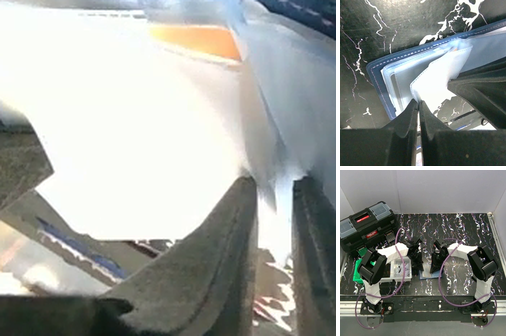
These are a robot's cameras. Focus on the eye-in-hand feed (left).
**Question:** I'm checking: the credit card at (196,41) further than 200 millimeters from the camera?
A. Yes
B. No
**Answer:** B

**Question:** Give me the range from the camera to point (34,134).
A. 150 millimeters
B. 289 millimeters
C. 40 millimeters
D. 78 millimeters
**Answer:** A

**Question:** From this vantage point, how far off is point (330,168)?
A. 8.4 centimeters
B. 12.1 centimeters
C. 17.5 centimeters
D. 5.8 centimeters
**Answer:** B

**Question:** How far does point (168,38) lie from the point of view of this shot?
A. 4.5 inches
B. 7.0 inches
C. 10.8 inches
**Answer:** A

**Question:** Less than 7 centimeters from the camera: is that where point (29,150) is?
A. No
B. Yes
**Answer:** A

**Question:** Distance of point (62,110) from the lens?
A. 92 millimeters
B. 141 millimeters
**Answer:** B

